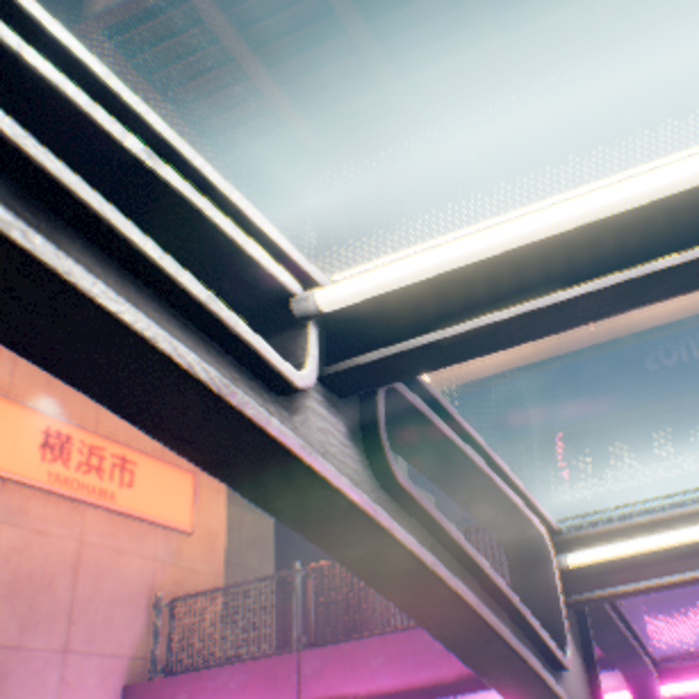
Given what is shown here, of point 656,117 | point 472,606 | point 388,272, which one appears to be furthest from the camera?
point 656,117

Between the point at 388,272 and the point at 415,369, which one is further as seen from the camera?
the point at 415,369

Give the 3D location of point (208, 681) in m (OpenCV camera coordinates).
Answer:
(-1.83, 4.55, 10.42)

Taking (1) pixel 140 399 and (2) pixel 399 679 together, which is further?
(2) pixel 399 679

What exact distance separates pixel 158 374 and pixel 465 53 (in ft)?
36.2

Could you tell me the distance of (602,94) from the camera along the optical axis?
1029cm

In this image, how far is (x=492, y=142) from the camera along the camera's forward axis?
36.5 ft

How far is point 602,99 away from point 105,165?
33.0 feet

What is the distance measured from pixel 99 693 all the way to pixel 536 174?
10082mm

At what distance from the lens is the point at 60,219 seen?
1.73 m

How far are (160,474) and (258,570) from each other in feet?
24.7

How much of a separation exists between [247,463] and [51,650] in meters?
9.58

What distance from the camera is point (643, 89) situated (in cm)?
1021

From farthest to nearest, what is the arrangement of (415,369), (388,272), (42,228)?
1. (415,369)
2. (388,272)
3. (42,228)

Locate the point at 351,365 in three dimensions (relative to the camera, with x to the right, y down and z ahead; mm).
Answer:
(27, 51, 2465)

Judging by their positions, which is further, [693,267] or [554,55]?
[554,55]

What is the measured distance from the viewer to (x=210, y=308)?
199 cm

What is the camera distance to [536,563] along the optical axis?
4390 mm

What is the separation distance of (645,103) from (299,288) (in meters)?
9.88

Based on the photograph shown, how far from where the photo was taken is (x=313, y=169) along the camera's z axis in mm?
12749

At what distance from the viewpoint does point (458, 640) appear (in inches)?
129

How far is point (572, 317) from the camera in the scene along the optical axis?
7.35ft

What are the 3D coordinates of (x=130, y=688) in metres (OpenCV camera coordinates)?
(-3.00, 4.84, 11.05)
